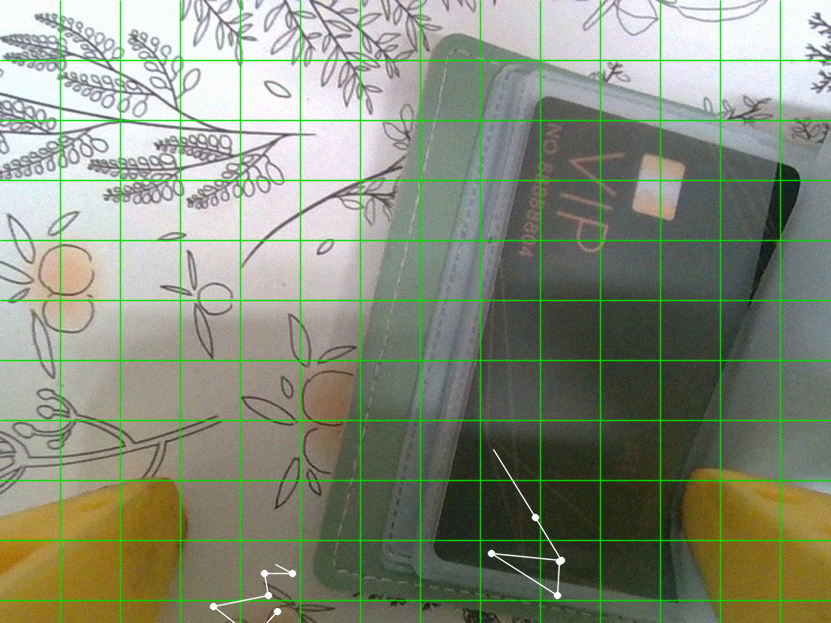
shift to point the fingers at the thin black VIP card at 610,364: Right: 1.3 inches, up: 0.9 inches
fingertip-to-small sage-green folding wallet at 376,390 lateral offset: Left: 0.4 inches
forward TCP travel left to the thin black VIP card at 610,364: 0.4 inches
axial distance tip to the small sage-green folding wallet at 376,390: 0.3 inches
